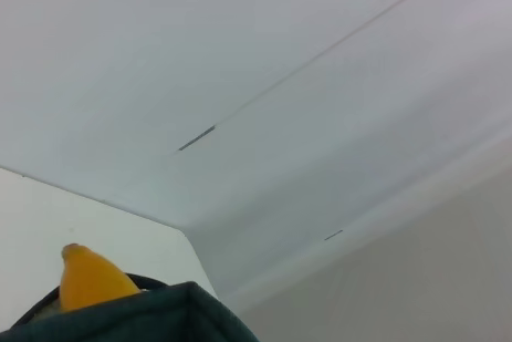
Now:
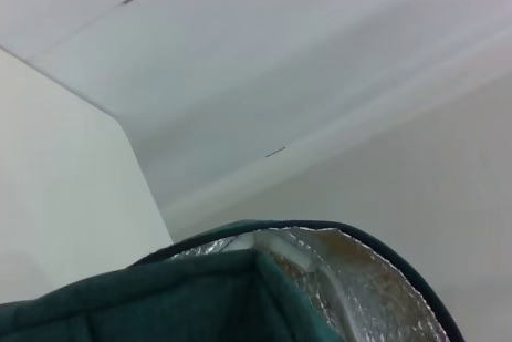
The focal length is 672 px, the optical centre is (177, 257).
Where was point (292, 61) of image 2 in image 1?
[334, 166]
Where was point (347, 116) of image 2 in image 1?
[399, 199]
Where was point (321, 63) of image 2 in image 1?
[362, 164]
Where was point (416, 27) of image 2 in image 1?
[449, 124]
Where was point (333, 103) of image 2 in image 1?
[381, 191]
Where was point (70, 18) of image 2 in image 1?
[136, 167]
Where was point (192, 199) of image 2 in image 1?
[258, 282]
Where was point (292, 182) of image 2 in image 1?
[354, 258]
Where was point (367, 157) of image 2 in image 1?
[426, 231]
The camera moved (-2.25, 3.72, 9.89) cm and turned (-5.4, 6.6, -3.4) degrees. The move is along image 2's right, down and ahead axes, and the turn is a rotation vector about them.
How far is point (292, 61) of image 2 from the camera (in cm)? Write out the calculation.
Match in image 1: (334, 166)
Lens distortion: small
With the camera's turn undone = (334, 166) rotated by (5.4, -6.6, 3.4) degrees = (263, 110)
Disparity in y = 110 - 61 = 49 px
Pixels from centre = 110 - 257 = -147 px
Depth = (focal length * move down - pixels from centre * move ahead) / disparity = (672 * 3.72 - (-147) * 9.89) / 49 = (2499.84 - (-1453.83)) / 49 = 3953.67 / 49 = 80.7 cm
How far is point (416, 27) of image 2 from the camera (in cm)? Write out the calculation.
Match in image 1: (449, 124)
Lens distortion: small
With the camera's turn undone = (449, 124) rotated by (5.4, -6.6, 3.4) degrees = (376, 77)
Disparity in y = 77 - 27 = 50 px
Pixels from centre = 77 - 257 = -180 px
Depth = (focal length * move down - pixels from centre * move ahead) / disparity = (672 * 3.72 - (-180) * 9.89) / 50 = (2499.84 - (-1780.2)) / 50 = 4280.04 / 50 = 85.6 cm
